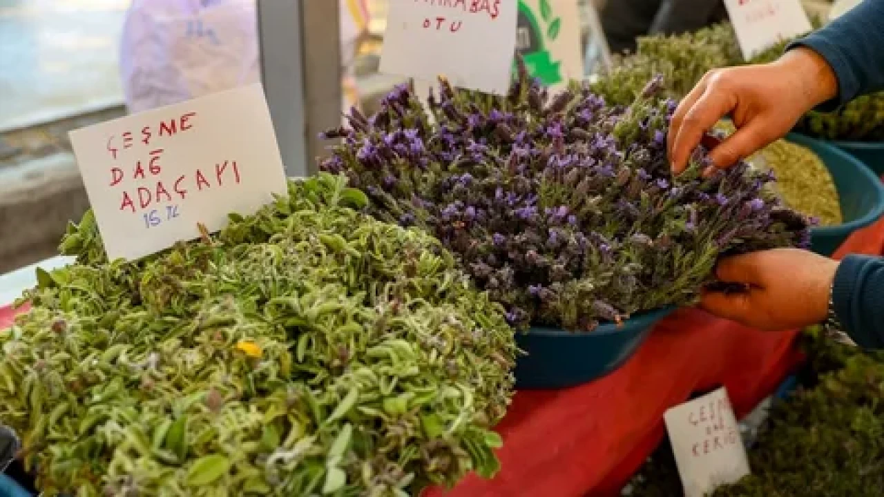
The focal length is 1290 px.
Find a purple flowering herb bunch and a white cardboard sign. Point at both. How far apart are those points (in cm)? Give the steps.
Purple flowering herb bunch: pixel (558, 198), depth ≈ 122.1 cm
White cardboard sign: pixel (179, 169), depth ≈ 112.1 cm
Gap in the image plane ≈ 34.1 cm
Depth gap = 122.1 − 112.1 = 10.0 cm
Distance = √(gap in the image plane² + depth gap²) = √(34.1² + 10.0²) = 35.5 cm
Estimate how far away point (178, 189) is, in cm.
112.2
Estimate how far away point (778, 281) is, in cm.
127.3
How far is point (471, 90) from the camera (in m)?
1.403
